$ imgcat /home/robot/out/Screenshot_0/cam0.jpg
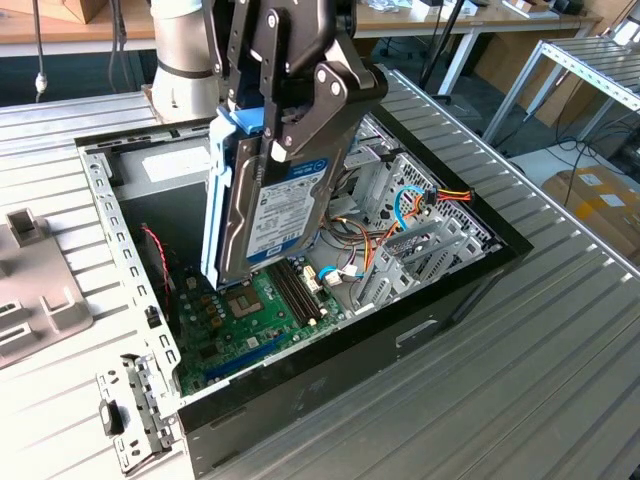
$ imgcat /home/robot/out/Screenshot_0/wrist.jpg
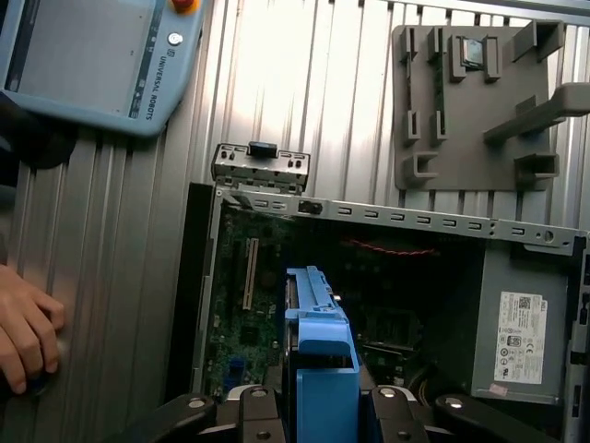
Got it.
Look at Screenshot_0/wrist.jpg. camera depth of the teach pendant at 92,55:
44 cm
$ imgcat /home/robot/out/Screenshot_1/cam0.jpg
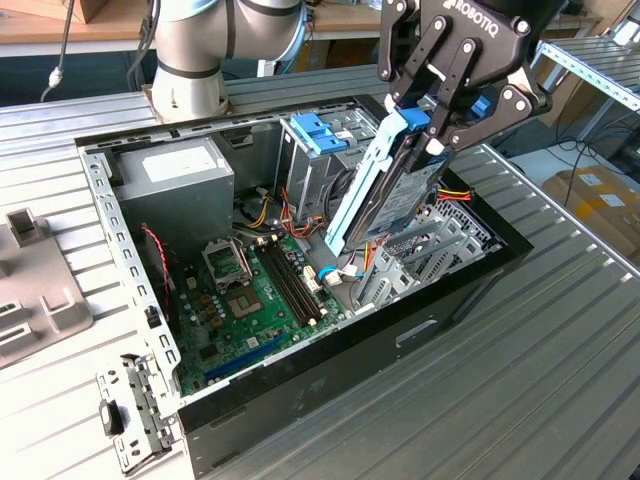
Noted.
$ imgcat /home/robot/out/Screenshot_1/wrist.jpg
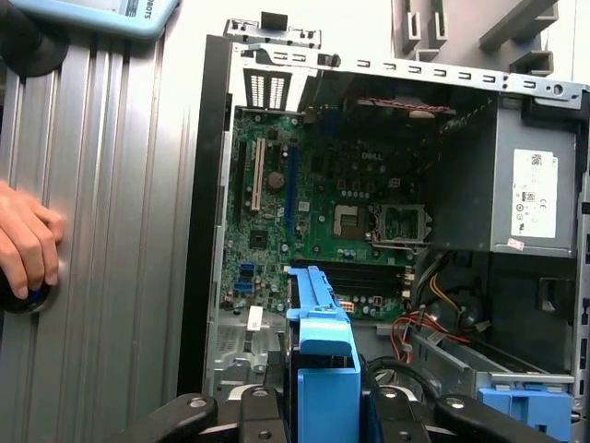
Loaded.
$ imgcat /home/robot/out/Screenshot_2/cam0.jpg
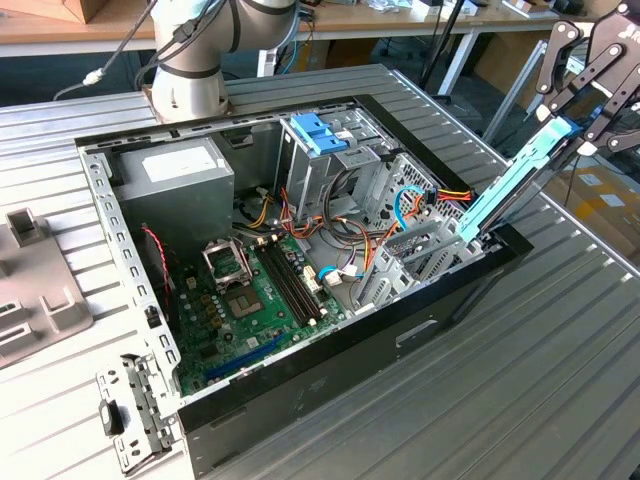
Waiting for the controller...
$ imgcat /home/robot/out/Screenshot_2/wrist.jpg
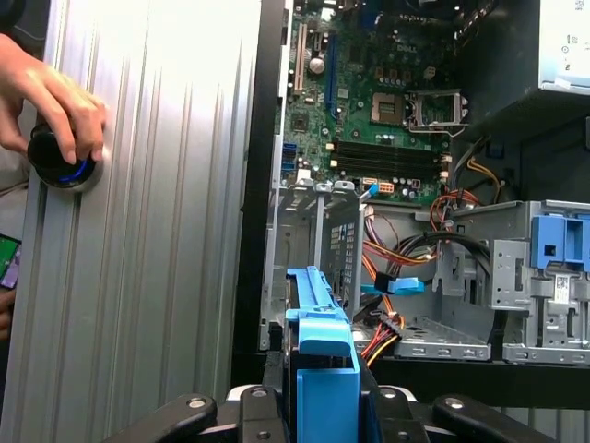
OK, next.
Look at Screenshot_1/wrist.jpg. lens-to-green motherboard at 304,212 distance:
45 cm
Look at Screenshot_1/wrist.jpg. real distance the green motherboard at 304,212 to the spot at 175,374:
25 cm
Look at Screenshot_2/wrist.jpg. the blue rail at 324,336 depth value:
12 cm
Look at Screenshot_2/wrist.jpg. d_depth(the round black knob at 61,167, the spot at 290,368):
27 cm
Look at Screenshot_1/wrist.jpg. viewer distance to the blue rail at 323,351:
12 cm
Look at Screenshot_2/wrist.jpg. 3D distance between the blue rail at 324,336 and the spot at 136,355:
39 cm
